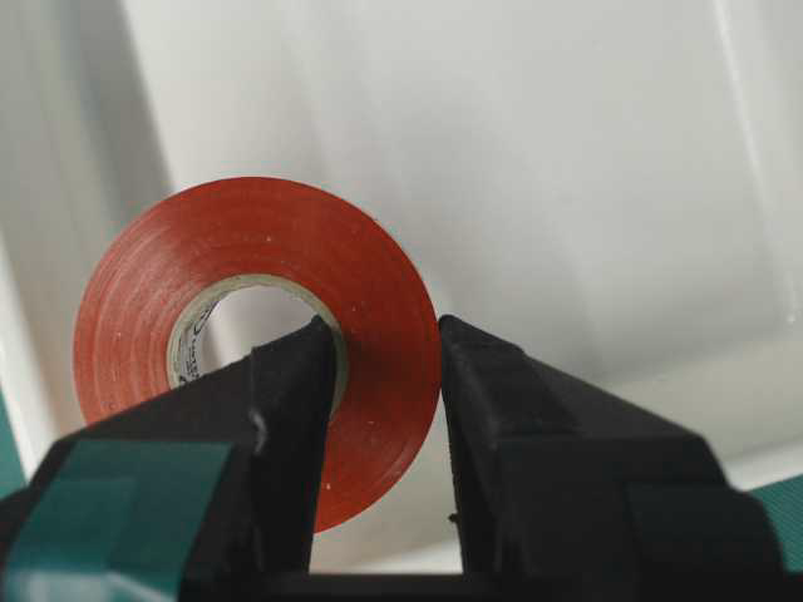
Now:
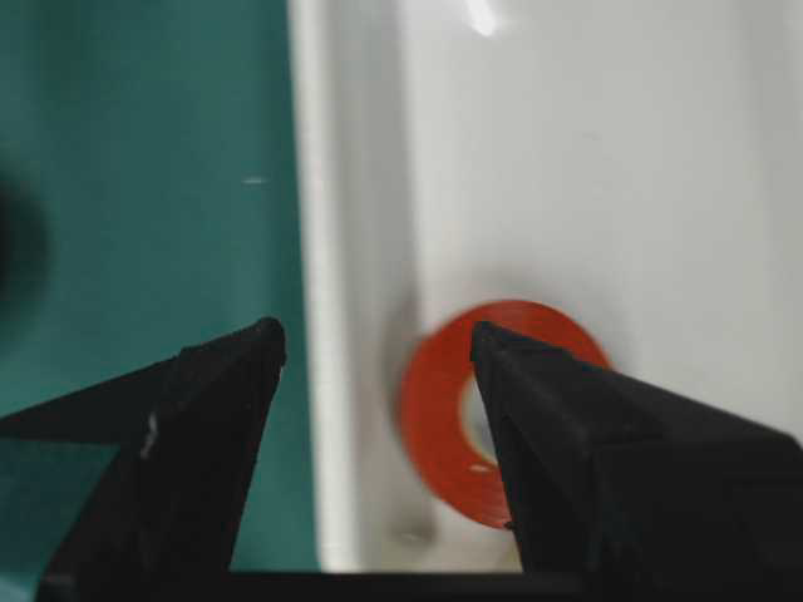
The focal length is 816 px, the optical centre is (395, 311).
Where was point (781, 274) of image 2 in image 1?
[660, 46]
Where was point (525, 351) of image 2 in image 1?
on the gripper
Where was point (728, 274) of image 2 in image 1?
[587, 63]
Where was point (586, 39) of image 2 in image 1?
out of view
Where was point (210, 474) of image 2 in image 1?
on the gripper
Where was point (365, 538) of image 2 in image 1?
hidden
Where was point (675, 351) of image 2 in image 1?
[530, 184]
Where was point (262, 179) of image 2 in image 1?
out of view
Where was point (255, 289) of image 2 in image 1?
out of view
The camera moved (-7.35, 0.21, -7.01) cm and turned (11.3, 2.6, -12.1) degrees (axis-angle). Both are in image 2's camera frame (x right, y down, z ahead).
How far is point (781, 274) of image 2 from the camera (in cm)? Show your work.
In image 1: (660, 46)
Lens distortion: small
With the camera's turn undone = (660, 46) rotated by (-11.3, -2.6, 12.1) degrees = (642, 270)
Parallax in x = 642 - 781 = -139 px
Pixels from centre = 642 - 395 = 247 px
Depth = (focal length * move right - pixels from centre * move ahead) / parallax = (816 * (-7.35) - 247 * (-7.01)) / (-139) = (-5997.6 - (-1731.47)) / (-139) = -4266.13 / (-139) = 30.7 cm
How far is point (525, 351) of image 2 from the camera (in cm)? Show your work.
In image 1: it moves with the camera, so can't triangulate
Estimated depth: about 13.1 cm
